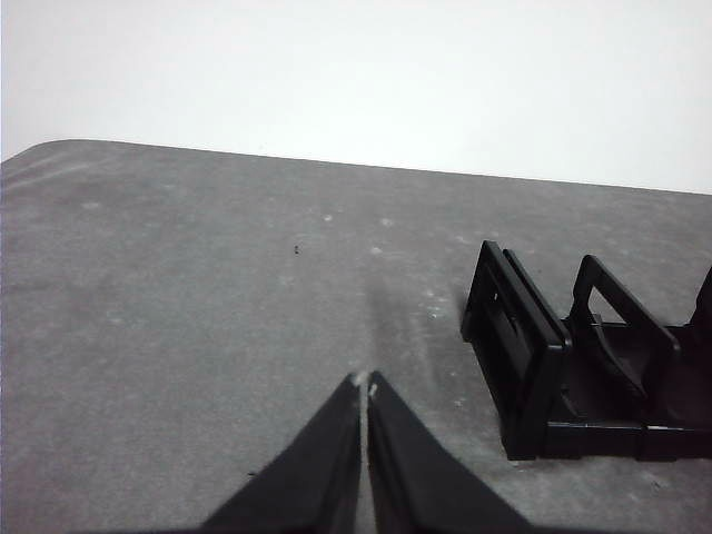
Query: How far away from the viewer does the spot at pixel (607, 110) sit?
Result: 705 mm
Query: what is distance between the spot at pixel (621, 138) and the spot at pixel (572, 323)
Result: 467 mm
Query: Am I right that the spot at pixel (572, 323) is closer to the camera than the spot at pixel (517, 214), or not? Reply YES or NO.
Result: YES
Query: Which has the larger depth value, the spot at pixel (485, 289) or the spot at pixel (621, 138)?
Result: the spot at pixel (621, 138)
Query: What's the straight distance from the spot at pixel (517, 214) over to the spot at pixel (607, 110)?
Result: 231 mm
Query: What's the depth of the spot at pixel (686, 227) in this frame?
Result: 634 mm
